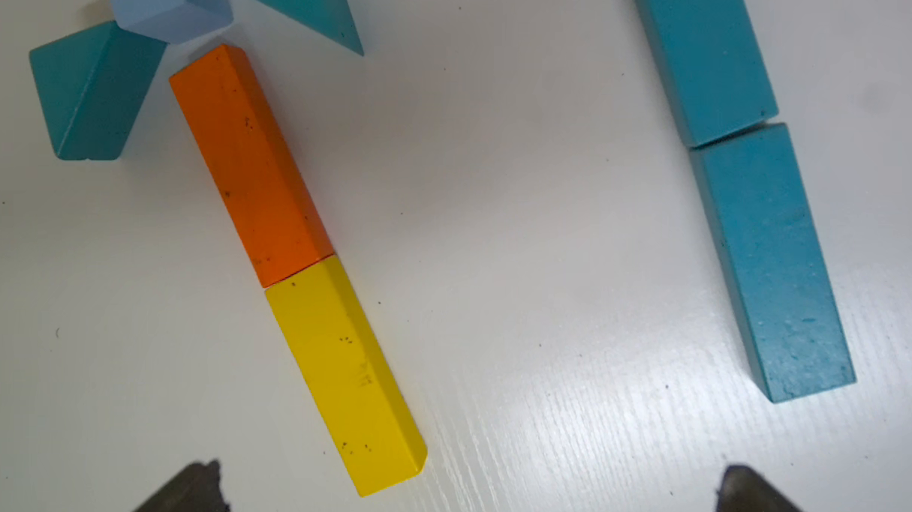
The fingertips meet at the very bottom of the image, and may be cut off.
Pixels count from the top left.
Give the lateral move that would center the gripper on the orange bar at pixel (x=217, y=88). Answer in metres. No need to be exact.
Roughly 0.10 metres to the left.
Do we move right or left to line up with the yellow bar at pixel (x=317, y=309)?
Left, I think.
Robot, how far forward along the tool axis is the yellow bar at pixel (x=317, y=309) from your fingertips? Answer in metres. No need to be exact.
Something like 0.10 metres.
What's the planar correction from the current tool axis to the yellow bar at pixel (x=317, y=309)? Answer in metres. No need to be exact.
The gripper should go 0.06 metres to the left and 0.04 metres down.
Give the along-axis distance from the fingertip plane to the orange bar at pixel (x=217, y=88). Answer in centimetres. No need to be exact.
14 centimetres more.
